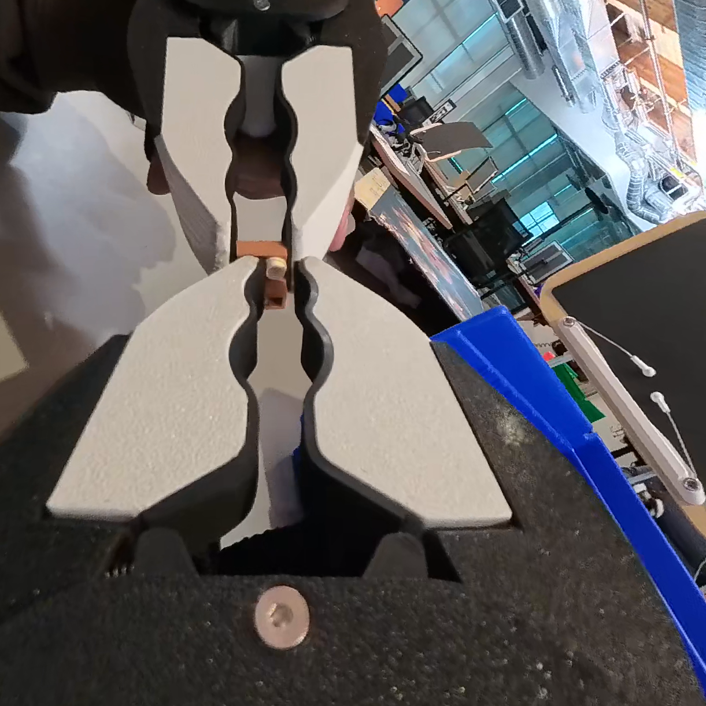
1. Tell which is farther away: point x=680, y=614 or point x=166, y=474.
point x=680, y=614
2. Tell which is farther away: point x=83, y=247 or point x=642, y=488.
point x=642, y=488
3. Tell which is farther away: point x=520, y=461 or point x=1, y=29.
point x=1, y=29
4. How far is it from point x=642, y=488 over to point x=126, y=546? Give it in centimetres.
224.8 centimetres
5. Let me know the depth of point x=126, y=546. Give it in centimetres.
6.1 centimetres
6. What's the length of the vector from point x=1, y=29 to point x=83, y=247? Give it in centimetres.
11.1 centimetres
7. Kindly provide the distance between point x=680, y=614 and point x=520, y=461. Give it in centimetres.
41.9 centimetres
